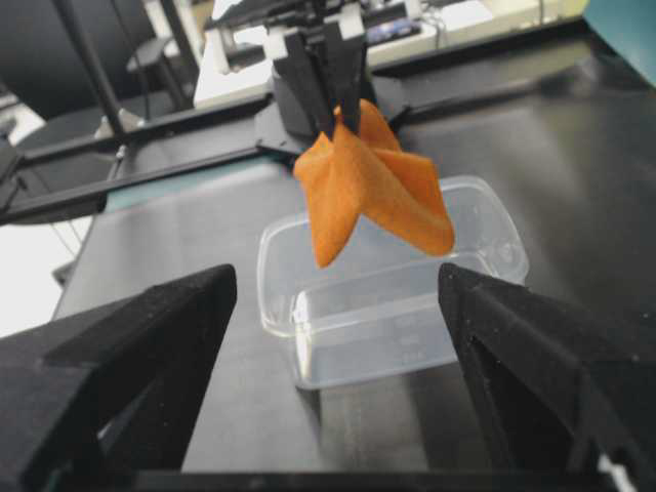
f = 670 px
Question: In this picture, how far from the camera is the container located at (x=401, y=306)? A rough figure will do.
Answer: about 17 inches

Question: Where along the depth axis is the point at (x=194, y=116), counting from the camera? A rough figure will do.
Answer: about 34 inches

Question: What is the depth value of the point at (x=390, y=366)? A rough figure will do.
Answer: about 19 inches

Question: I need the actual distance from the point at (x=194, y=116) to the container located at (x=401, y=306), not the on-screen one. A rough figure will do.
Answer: about 21 inches

